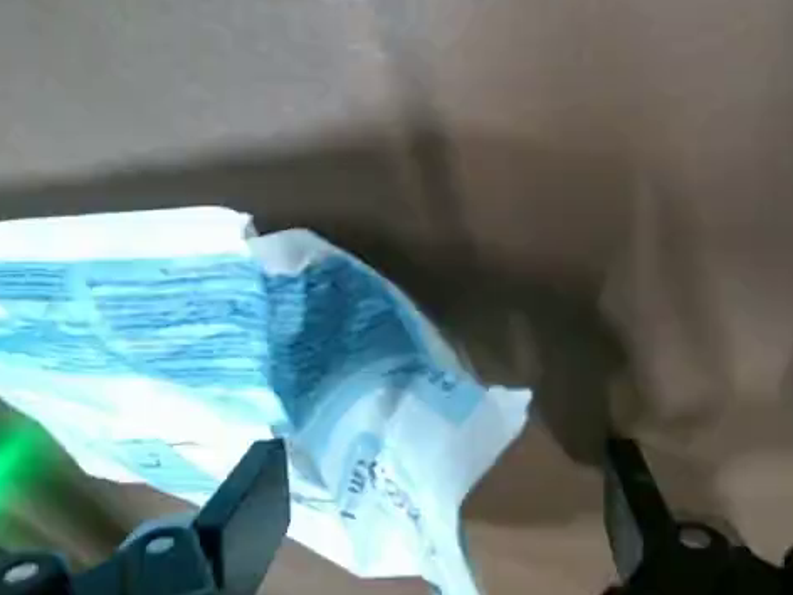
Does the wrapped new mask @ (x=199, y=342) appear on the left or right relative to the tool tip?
left
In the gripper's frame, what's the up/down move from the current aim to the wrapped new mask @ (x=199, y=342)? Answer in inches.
1.4 up
